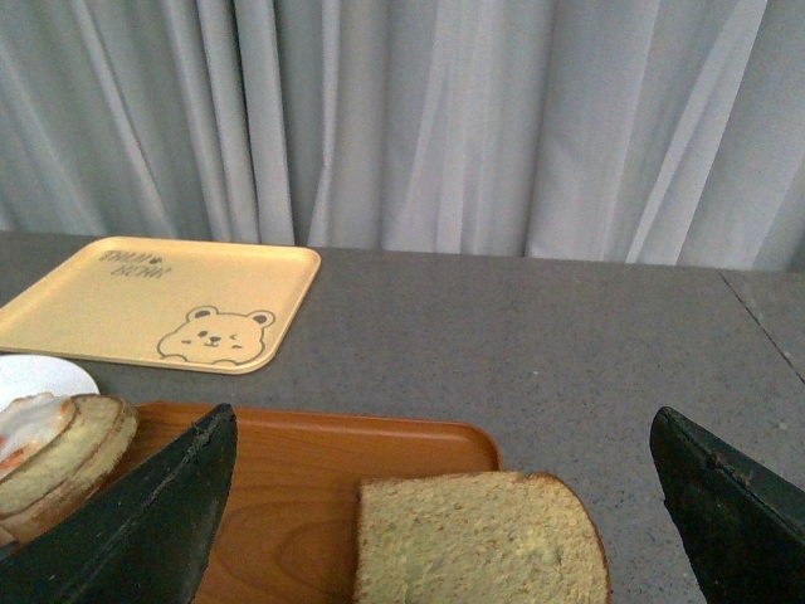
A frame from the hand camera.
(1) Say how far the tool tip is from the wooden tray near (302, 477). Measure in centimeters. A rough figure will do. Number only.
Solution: 29
